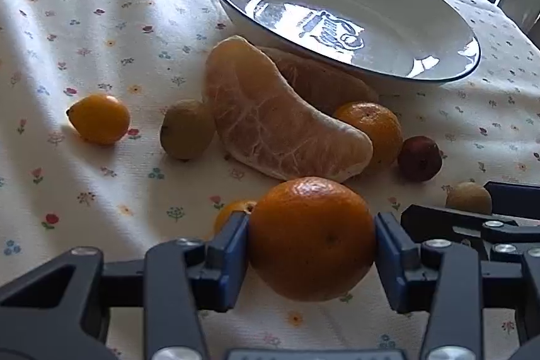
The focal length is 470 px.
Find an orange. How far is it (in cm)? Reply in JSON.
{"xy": [310, 226], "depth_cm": 12.6}
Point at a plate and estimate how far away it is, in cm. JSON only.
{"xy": [338, 4], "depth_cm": 38.7}
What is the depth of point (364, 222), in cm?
13.1
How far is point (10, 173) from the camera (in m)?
0.177
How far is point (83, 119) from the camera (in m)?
0.198
